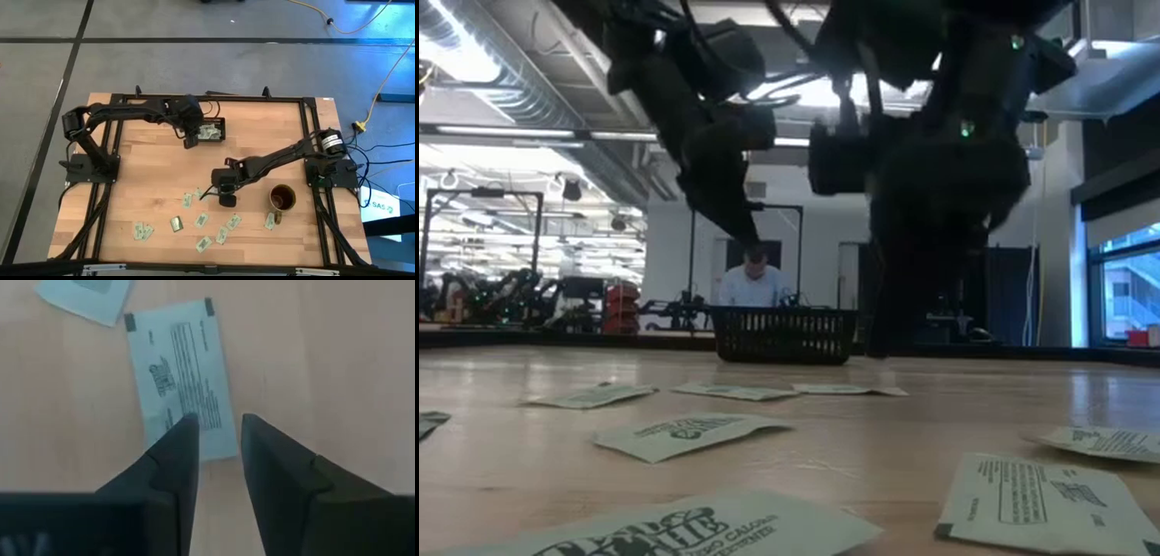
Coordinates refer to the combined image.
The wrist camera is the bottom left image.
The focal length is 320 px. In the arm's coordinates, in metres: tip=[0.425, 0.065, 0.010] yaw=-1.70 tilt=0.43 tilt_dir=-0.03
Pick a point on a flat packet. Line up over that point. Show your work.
Flat packet: at (191, 405)
Where the gripper would land: (216, 431)
Offset right in the picture ≈ -0.009 m
Offset up in the picture ≈ 0.010 m
Picture right, in the arm's axes = (cos(yaw), sin(yaw)) = (cos(-1.70), sin(-1.70)) = (-0.129, -0.992)
Picture up, in the arm's axes = (-sin(yaw), cos(yaw)) = (0.992, -0.129)
Move = offset right × picture right + offset up × picture up = -0.009 × (-0.129, -0.992) + 0.010 × (0.992, -0.129) = (0.011, 0.008) m
Target = tip + move = (0.425, 0.065) + (0.011, 0.008) = (0.436, 0.073) m
Distance to move = √(0.011² + 0.008²) = 0.014 m
Already lined up (within 0.02 m)? 0.014 < 0.02, so yes
